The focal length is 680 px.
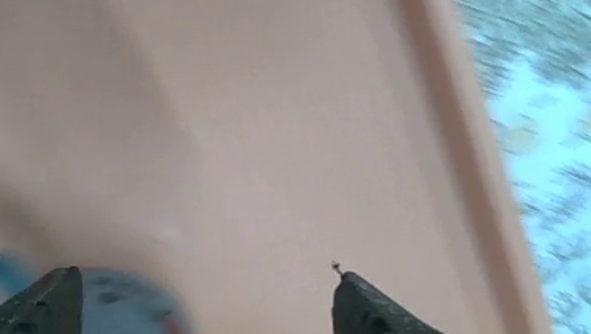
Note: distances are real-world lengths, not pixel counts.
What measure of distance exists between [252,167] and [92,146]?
5.4 centimetres

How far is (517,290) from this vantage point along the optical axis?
9.57 inches

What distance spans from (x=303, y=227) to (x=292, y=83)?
0.052 meters

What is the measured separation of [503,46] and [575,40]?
25 mm

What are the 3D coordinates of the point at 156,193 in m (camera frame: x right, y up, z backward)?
(-0.048, -0.009, -0.229)

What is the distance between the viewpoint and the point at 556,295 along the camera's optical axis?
28.8 centimetres

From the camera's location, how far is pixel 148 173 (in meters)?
0.226

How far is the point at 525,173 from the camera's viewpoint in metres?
0.264

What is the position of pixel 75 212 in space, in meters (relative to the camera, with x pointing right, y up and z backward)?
(-0.076, -0.016, -0.226)

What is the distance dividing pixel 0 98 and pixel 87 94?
0.028 metres

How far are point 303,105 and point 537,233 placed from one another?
113 mm

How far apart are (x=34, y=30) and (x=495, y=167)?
15.1 centimetres

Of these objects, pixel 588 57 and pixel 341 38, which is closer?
pixel 341 38

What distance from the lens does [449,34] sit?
21.2 cm

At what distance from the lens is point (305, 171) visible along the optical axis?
23.4cm

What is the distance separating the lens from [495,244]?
243mm

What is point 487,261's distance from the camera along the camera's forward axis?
0.252 meters

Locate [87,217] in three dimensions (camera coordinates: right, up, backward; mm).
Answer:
(-72, -17, -228)

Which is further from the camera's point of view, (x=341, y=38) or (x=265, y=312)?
(x=265, y=312)

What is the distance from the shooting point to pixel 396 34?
0.222 metres

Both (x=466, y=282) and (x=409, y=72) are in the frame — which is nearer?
(x=409, y=72)
